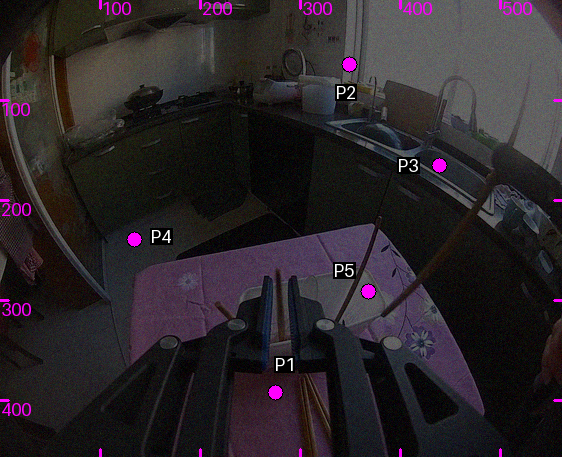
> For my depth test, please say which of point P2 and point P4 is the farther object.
point P4
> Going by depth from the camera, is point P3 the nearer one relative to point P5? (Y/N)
N
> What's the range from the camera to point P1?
25.5 cm
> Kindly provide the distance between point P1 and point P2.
171.0 cm
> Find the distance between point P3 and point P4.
205.3 cm
